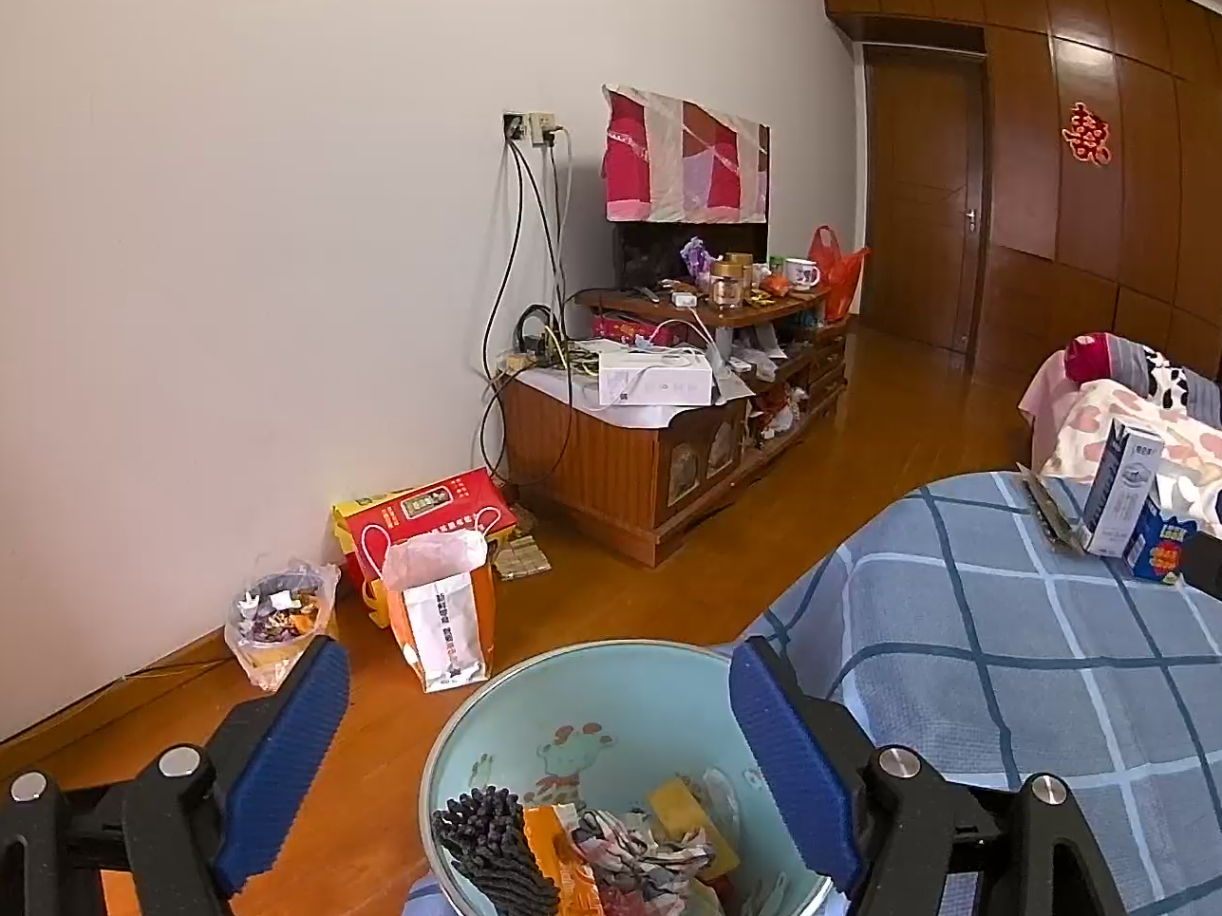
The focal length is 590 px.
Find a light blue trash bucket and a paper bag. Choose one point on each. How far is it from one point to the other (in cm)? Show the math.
Light blue trash bucket: at (597, 722), depth ≈ 38.4 cm
Paper bag: at (440, 586), depth ≈ 99.4 cm
Difference in the image plane ≈ 21.1 cm
Depth difference = 99.4 − 38.4 = 61.0 cm
Straight-line distance = √(difference in the image plane² + depth difference²) = √(21.1² + 61.0²) = 64.5 cm
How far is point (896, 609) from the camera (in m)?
0.344
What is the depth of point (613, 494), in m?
1.380
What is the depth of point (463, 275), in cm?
132.7
